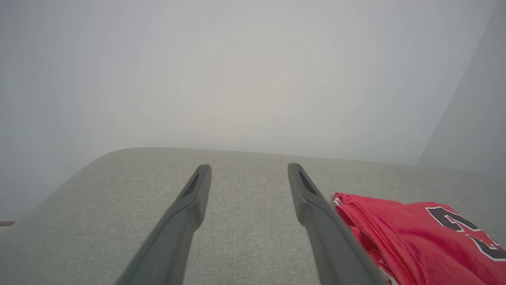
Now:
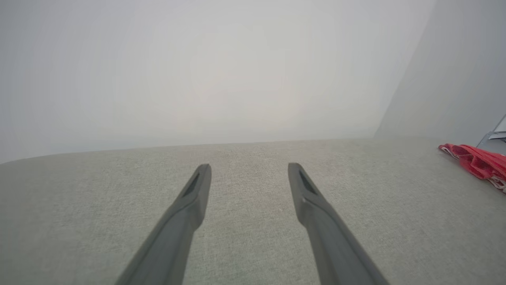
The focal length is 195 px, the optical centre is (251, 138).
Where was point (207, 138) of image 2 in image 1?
[258, 149]
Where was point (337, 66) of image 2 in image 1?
[377, 98]
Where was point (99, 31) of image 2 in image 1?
[197, 65]
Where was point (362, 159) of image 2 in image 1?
[392, 175]
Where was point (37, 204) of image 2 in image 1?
[159, 171]
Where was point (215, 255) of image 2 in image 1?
[274, 213]
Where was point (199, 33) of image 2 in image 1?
[264, 69]
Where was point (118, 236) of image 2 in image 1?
[213, 194]
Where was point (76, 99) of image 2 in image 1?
[172, 110]
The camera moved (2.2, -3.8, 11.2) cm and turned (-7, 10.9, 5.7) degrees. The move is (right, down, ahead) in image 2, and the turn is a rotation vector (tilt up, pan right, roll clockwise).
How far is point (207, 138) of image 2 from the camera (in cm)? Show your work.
Match in image 1: (258, 149)
Lens distortion: small
Without the rotation = (258, 149) rotated by (7, -10.9, -5.7) degrees = (221, 126)
Shift in x = 221 - 207 = 14 px
Pixels from centre = 221 - 251 = -30 px
Depth = (focal length · move right - pixels from centre · move ahead) / shift = (195 · 2.2 - (-30) · 11.2) / 14 = (429 - (-336)) / 14 = 765 / 14 = 54.6 cm
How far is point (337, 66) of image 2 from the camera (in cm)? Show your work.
Match in image 1: (377, 98)
Lens distortion: small
Without the rotation = (377, 98) rotated by (7, -10.9, -5.7) degrees = (328, 68)
Shift in x = 328 - 337 = -9 px, too small to triangulate
Depth by eye ≈ 52.8 cm
